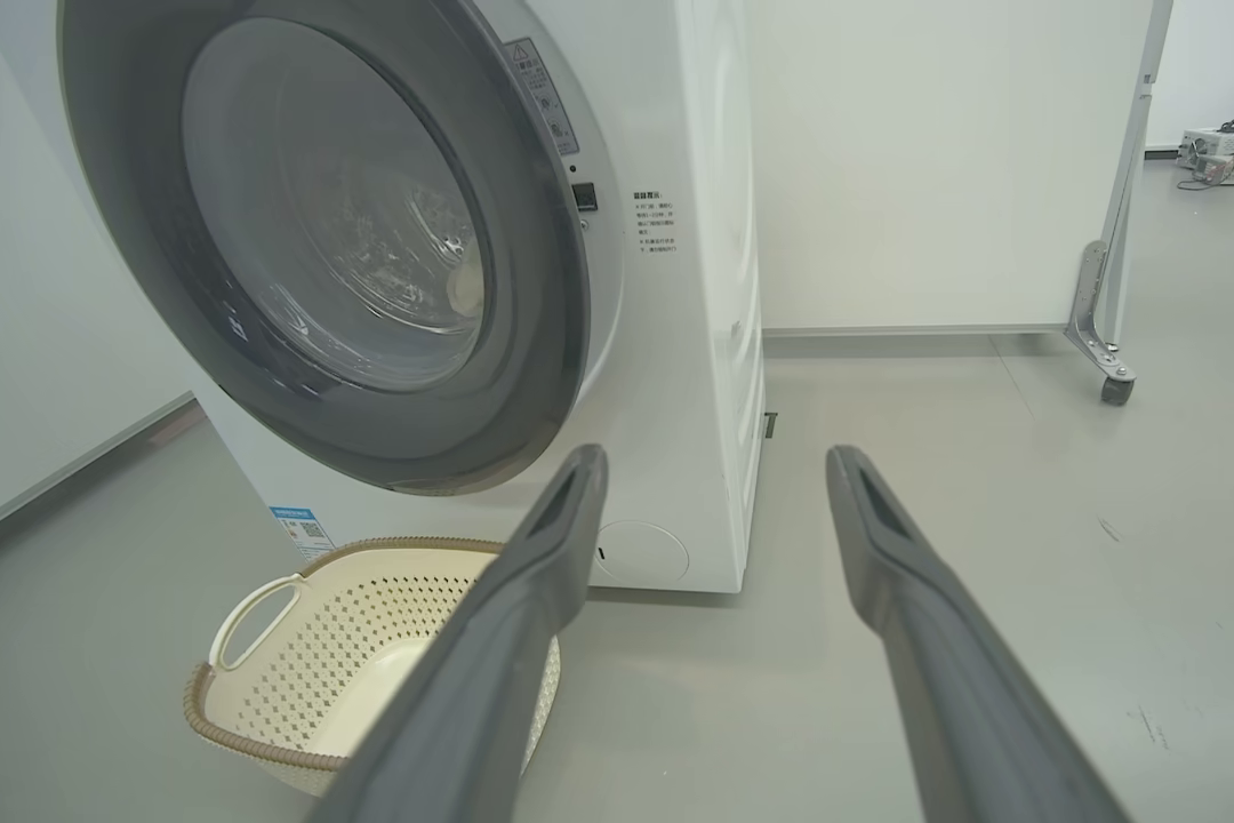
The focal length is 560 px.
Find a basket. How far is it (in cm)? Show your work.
Pixel: (286, 704)
Endpoints: (239, 754), (396, 538)
Size in pixels = sqrt((396 - 239)^2 + (754 - 538)^2) = 267 px
Physical size ≈ 23.3 cm
Depth = focal length * physical size / size in pixels = 560 * 23.3 / 267 = 48.9 cm
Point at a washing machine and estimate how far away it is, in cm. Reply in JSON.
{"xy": [371, 278], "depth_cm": 54.5}
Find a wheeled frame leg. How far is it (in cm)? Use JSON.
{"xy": [1098, 350], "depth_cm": 95.9}
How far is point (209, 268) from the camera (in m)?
0.505
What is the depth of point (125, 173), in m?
0.443
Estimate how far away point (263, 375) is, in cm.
53.3
